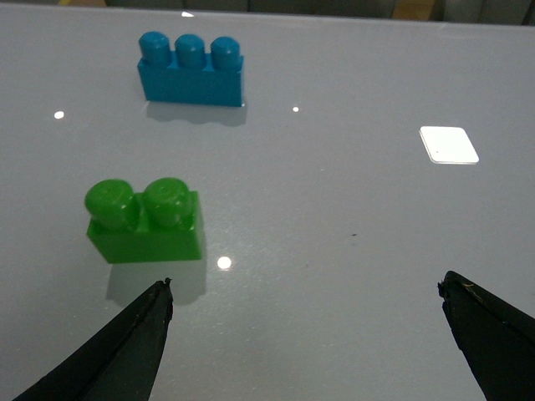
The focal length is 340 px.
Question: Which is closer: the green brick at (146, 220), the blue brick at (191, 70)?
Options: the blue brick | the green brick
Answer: the green brick

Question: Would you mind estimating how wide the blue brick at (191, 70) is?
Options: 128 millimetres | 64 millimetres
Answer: 64 millimetres

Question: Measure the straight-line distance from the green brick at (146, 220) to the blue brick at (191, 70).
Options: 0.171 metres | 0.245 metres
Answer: 0.171 metres

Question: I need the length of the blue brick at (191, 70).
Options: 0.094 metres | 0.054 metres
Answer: 0.094 metres

